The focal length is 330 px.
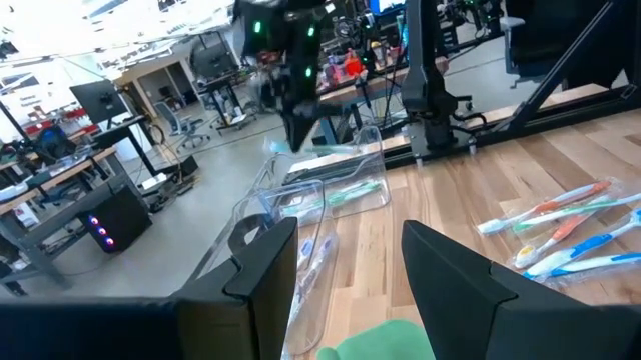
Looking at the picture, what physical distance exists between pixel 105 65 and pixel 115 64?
13.3 centimetres

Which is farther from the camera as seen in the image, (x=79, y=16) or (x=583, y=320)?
(x=79, y=16)

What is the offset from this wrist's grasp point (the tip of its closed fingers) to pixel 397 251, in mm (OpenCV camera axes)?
(100, 83, 368)

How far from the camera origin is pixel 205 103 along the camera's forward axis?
5764 mm

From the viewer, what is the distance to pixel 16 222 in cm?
280.0

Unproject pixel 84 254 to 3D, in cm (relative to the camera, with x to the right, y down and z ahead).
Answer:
(-253.5, 76.7, 341.9)

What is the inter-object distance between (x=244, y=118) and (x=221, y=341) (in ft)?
21.07

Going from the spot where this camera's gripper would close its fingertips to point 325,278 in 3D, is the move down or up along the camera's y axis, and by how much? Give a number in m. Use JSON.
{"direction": "down", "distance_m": 0.123}

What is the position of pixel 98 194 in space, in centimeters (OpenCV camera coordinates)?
(-223.3, 11.9, 320.5)

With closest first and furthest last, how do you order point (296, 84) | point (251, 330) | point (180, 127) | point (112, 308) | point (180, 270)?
1. point (112, 308)
2. point (251, 330)
3. point (296, 84)
4. point (180, 270)
5. point (180, 127)

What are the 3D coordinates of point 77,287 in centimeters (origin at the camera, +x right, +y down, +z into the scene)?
(-215.7, 92.6, 282.5)

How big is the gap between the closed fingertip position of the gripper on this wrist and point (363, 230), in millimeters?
452

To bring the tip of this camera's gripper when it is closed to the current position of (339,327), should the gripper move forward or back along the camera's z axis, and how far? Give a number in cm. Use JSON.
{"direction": "forward", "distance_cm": 28.5}

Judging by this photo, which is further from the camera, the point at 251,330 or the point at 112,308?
the point at 251,330

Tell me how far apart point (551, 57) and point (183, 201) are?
372.5 centimetres

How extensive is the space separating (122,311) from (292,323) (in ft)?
1.40

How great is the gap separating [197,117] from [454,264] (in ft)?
20.29

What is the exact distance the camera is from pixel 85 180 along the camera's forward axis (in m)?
3.45

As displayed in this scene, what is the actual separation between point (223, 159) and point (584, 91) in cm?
459.2

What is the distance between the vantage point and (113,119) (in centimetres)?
363.7

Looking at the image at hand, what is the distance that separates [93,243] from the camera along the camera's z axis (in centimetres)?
357.9

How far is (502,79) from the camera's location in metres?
3.05

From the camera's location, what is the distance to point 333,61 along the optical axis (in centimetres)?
206.6

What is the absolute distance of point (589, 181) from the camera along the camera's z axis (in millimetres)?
461

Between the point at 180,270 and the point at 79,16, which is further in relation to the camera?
the point at 79,16

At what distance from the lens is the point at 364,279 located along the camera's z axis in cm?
45.2

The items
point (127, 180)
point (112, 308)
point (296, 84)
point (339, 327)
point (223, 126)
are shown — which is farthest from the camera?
point (223, 126)
